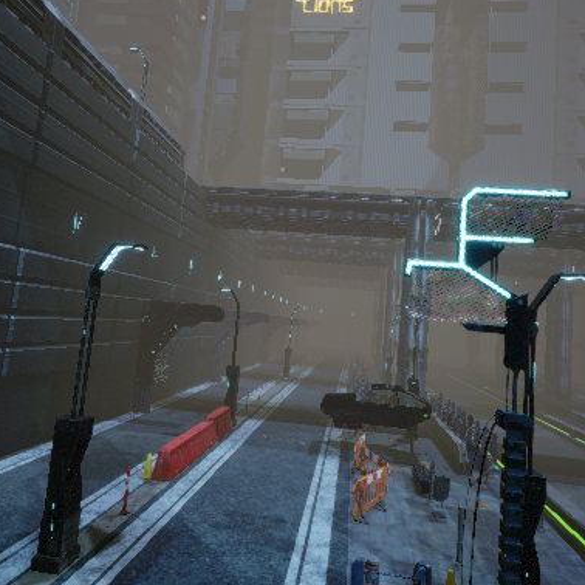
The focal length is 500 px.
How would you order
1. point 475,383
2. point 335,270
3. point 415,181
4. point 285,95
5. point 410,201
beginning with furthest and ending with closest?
point 285,95
point 415,181
point 335,270
point 475,383
point 410,201

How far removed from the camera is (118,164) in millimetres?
18771

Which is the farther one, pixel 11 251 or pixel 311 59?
pixel 311 59

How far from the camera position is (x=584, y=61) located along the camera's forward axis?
66363 mm

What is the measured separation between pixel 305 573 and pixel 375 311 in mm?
64213

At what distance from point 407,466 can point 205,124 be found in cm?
5866

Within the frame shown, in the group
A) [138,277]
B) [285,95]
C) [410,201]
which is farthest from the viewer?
[285,95]

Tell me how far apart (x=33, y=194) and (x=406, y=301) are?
1977 cm

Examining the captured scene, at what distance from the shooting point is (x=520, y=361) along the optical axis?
6.57 m

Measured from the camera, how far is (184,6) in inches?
2450

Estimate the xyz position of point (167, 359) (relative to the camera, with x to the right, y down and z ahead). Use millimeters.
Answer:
(-6617, 3474, 26460)

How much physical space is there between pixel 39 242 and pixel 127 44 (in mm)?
51348

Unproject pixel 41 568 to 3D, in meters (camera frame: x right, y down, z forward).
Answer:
(-4.18, 4.55, 8.48)

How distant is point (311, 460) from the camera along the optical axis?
55.3 feet

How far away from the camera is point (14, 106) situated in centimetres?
1295

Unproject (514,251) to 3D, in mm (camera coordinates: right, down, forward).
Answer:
(18801, -3616, 41955)

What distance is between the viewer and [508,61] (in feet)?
222

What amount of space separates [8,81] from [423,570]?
1438 centimetres

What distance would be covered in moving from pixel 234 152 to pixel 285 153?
7.42 meters

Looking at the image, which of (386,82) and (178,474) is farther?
(386,82)

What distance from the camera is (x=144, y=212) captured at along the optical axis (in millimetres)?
21471

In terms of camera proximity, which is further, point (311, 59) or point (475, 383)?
point (311, 59)

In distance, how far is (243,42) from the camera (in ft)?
225
